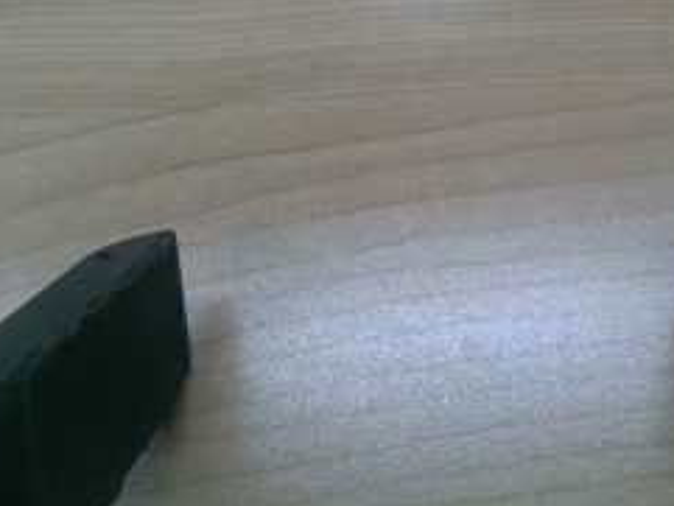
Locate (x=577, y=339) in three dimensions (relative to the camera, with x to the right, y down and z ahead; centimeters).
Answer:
(5.3, 1.9, 13.1)

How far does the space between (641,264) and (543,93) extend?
0.06m

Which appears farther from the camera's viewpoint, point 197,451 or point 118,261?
point 197,451

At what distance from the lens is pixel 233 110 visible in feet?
0.55

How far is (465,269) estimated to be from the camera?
5.53 inches

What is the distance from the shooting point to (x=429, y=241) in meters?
0.14

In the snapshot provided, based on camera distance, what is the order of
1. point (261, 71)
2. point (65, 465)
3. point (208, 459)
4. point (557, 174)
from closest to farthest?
point (65, 465)
point (208, 459)
point (557, 174)
point (261, 71)

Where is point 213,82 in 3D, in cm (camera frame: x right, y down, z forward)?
(-3.4, -4.8, 17.2)

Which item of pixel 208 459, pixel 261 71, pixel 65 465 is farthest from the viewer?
pixel 261 71

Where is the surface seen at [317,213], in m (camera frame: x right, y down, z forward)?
(-0.004, -0.010, 0.151)

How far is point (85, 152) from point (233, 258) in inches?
2.06

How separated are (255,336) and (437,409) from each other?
1.68 inches

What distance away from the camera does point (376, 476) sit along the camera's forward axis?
123 mm

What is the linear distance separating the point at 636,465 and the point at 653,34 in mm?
122

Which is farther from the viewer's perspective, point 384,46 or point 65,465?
point 384,46

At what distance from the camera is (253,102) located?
16.8 cm

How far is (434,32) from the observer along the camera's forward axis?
0.17 metres

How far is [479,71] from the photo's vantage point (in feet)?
0.54

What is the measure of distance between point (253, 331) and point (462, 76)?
8.9 cm

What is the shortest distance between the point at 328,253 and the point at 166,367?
58 millimetres

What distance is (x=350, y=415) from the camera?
12.9 centimetres

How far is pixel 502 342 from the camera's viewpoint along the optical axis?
0.433 ft

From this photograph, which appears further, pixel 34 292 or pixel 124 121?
pixel 124 121
